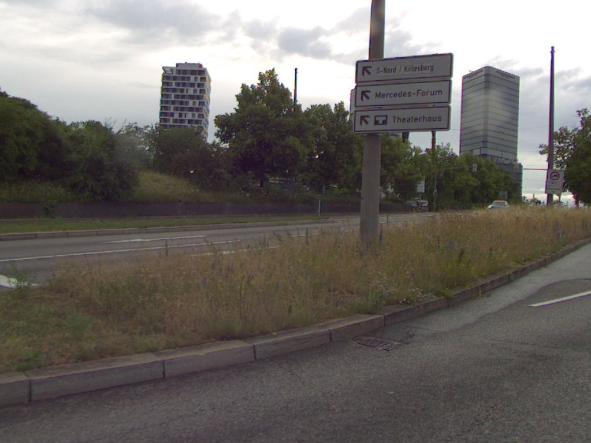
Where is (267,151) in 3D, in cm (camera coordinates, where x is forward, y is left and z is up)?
(4532, 232, 537)

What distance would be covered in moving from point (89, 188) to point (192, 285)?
82.0ft

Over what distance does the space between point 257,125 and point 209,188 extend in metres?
6.98

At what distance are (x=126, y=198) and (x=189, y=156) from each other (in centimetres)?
979

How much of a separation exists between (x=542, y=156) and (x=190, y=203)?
93.6ft

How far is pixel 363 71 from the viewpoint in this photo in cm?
1244

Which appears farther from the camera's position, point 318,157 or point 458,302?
point 318,157

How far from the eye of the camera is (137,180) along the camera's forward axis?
3216 centimetres

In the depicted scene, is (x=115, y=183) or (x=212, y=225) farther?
(x=115, y=183)

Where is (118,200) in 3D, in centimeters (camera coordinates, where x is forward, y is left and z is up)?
(3173, 1017, 113)

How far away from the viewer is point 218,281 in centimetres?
779

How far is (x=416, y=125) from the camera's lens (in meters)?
12.0

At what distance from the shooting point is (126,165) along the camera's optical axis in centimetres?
3095

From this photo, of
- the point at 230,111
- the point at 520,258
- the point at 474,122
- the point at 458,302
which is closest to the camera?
the point at 458,302

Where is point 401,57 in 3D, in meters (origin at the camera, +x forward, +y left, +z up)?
(12.18, -2.19, 3.32)

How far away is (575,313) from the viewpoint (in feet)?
27.1

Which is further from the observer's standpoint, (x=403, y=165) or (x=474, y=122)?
(x=403, y=165)

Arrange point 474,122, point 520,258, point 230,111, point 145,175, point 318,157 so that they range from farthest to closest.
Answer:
point 318,157, point 230,111, point 145,175, point 520,258, point 474,122

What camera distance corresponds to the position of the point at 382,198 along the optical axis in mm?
67155

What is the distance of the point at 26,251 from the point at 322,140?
43.4 meters

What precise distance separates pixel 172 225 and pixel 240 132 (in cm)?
2478

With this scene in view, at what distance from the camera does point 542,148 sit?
156 ft

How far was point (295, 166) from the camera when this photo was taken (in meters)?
57.2
